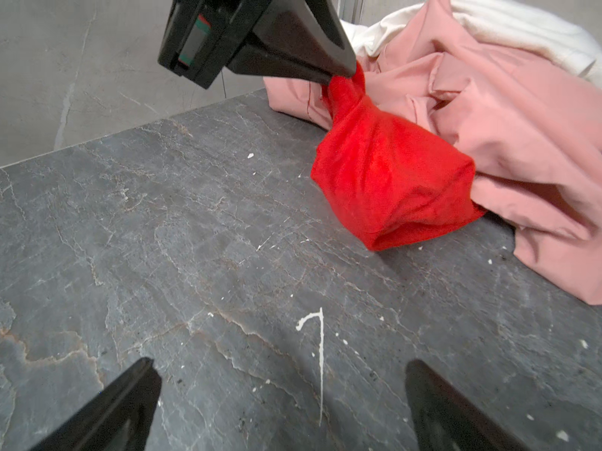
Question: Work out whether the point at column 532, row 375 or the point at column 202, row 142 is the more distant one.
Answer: the point at column 202, row 142

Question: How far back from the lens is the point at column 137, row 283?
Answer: around 20.3 cm

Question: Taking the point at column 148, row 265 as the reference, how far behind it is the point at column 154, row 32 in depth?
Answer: around 14.7 cm

